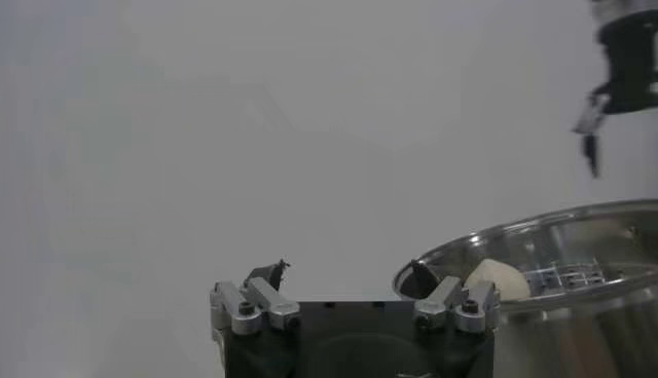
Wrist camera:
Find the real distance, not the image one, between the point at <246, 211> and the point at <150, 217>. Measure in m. 0.189 m
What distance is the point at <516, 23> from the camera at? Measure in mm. 681 mm
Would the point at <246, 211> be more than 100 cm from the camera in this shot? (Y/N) N
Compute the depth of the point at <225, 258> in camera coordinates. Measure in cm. 67.6 cm
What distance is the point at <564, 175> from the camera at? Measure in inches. 26.6 in
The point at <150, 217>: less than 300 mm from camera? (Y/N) N
